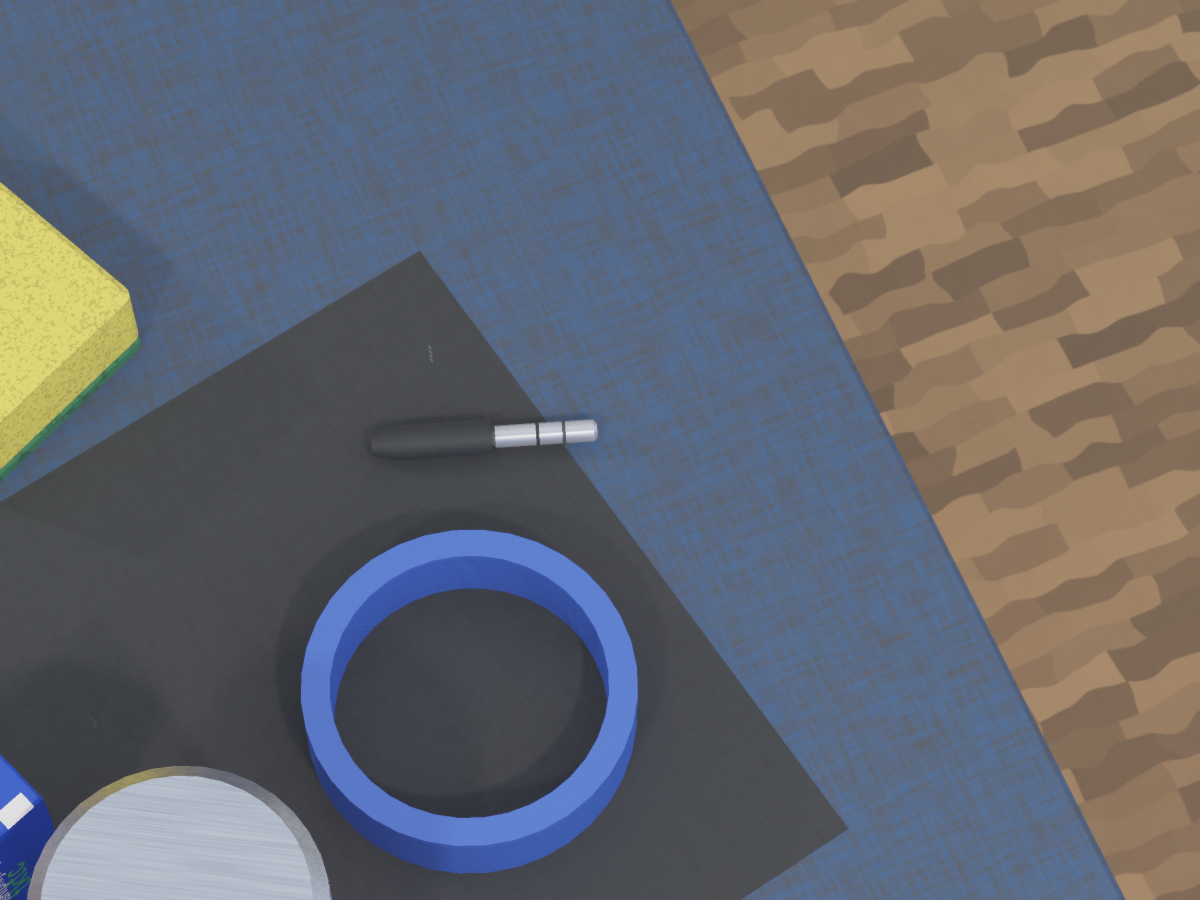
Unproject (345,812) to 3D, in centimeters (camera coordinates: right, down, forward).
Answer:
(-6.9, 9.9, 105.5)

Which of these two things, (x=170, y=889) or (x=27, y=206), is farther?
(x=27, y=206)

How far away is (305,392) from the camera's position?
1114 mm

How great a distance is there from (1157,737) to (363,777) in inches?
33.36

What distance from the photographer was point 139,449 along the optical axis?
3.628 ft

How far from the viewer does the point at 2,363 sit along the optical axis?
1.078 metres

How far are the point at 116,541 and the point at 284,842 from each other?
0.177 metres

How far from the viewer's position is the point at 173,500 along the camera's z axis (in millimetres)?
1100

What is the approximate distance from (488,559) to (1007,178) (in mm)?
919

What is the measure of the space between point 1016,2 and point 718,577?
947mm

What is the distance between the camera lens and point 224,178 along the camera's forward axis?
1142 millimetres

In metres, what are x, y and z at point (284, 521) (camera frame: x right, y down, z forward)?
(-0.089, 0.020, 1.097)

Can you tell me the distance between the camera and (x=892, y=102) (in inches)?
77.12

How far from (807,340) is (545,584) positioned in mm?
114

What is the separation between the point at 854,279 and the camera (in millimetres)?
1918

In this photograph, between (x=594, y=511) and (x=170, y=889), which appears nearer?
(x=170, y=889)

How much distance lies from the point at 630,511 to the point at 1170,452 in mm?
827

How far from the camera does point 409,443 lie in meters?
1.097

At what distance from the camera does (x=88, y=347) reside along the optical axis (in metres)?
1.088

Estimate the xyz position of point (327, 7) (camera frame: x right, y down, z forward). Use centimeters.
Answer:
(-8.2, -13.3, 116.6)
